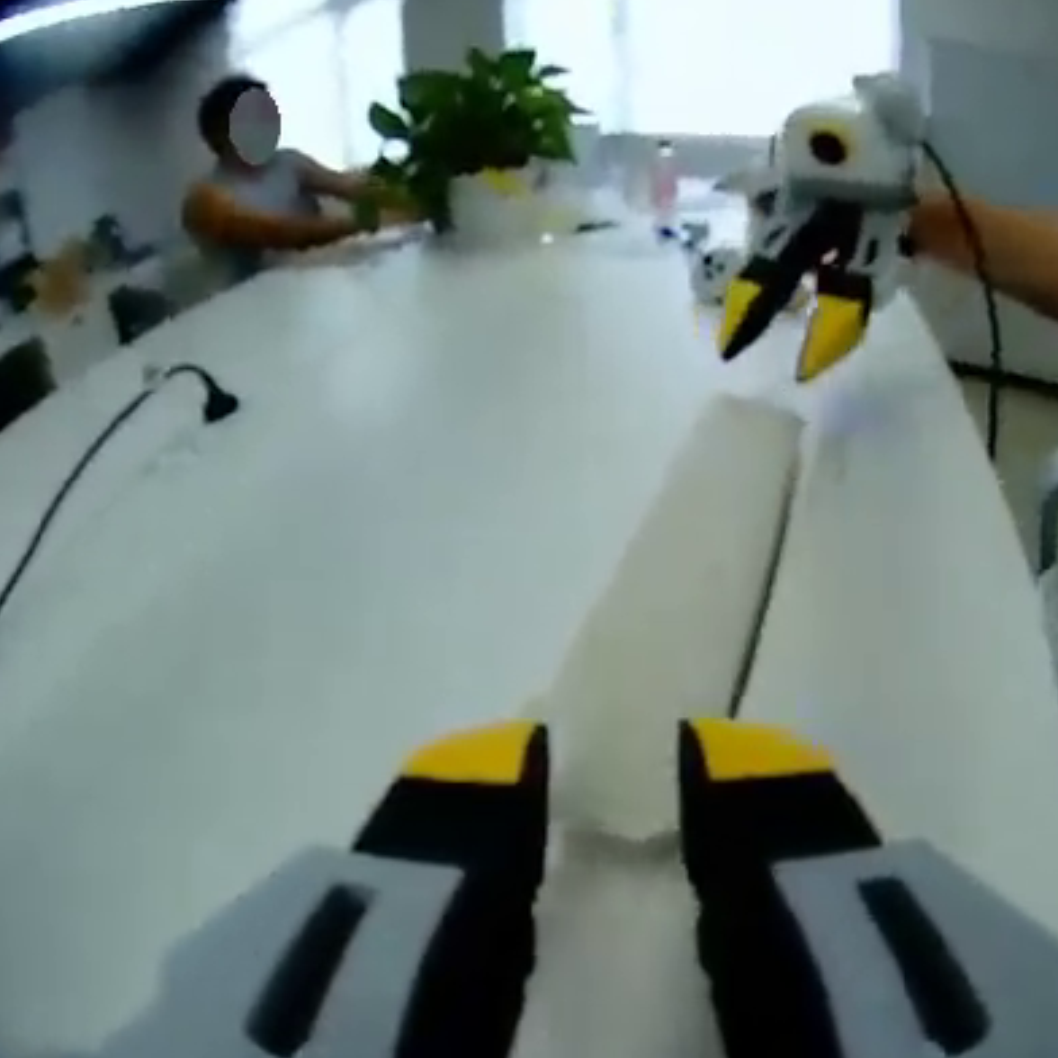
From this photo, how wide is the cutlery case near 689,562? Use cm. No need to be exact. Best guess: 6cm.
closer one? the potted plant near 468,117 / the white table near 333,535 That would be the white table.
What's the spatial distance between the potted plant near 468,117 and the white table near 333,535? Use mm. Somewhere around 829mm.
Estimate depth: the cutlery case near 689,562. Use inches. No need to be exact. Roughly 9in from the viewpoint.
